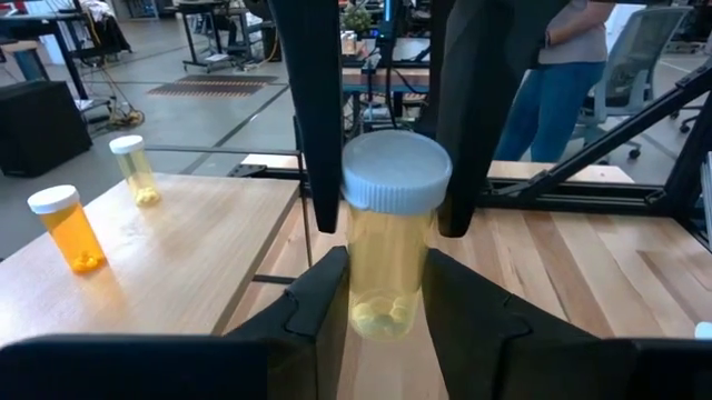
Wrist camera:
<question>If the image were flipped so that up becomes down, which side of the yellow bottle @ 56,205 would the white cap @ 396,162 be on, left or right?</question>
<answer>right</answer>
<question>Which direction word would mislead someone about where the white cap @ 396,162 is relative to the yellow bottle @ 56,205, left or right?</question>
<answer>left</answer>
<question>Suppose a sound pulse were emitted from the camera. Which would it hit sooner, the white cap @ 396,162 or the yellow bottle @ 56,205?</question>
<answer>the white cap</answer>
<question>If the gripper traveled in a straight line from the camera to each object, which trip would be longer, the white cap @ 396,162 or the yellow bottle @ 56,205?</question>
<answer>the yellow bottle</answer>
